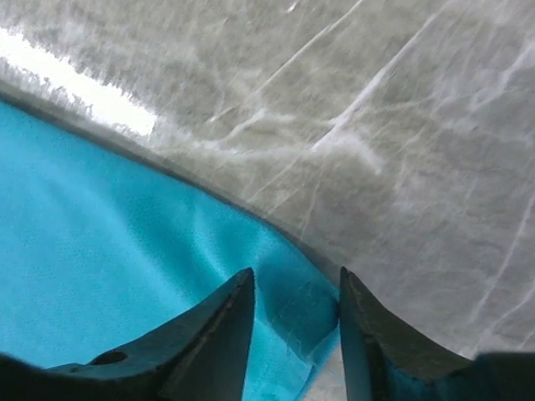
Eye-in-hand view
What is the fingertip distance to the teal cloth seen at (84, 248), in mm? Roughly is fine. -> 83mm
